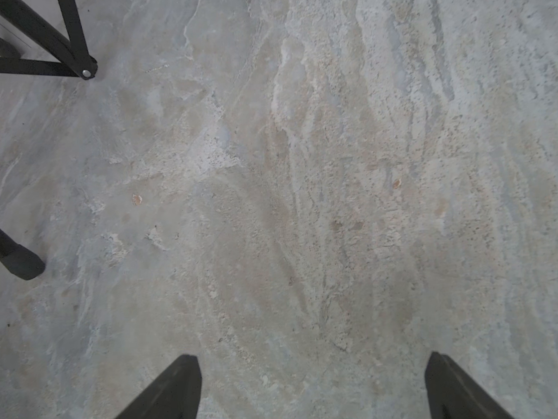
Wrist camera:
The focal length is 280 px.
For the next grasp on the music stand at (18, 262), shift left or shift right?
Left.
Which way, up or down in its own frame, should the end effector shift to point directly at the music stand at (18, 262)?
Down.
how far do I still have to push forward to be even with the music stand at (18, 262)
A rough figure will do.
~11cm.
